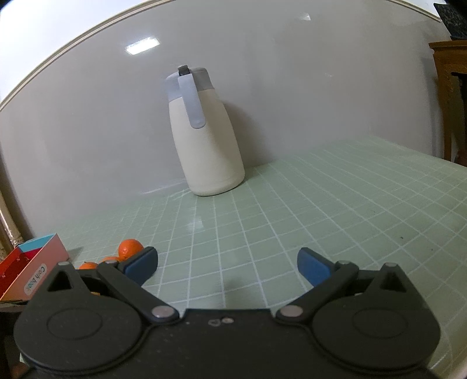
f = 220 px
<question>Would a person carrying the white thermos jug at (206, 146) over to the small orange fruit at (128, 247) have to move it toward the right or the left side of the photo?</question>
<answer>Left</answer>
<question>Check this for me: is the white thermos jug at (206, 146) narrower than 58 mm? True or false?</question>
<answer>False</answer>
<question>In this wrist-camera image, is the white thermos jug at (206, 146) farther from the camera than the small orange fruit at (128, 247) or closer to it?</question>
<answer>Farther</answer>
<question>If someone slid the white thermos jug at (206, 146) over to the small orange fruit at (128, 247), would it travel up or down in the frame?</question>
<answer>Down</answer>
